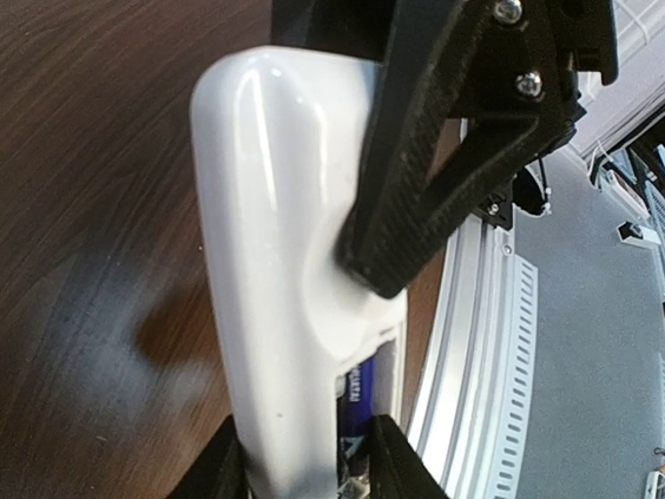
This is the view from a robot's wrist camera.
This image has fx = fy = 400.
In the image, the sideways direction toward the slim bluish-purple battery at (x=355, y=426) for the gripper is right.
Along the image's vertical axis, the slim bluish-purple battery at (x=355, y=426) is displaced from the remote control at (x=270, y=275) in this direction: down.
